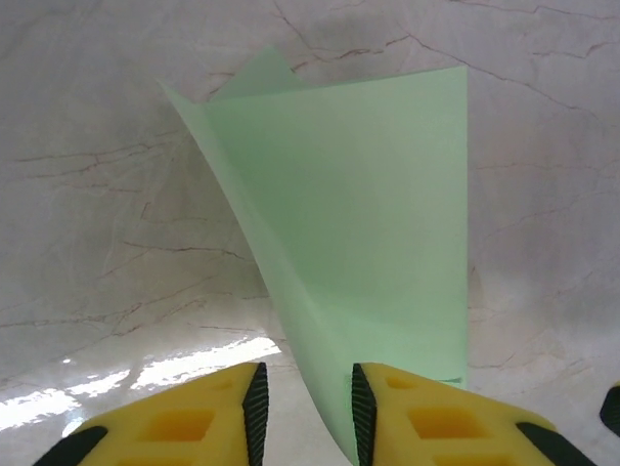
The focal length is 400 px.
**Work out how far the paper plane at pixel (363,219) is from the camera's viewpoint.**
approx. 137mm

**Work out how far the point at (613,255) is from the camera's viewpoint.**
approx. 198mm

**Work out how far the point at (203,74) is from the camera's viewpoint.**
approx. 110mm

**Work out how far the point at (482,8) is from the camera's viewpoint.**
approx. 144mm

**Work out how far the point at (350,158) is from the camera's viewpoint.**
approx. 130mm

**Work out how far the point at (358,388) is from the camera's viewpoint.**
approx. 85mm

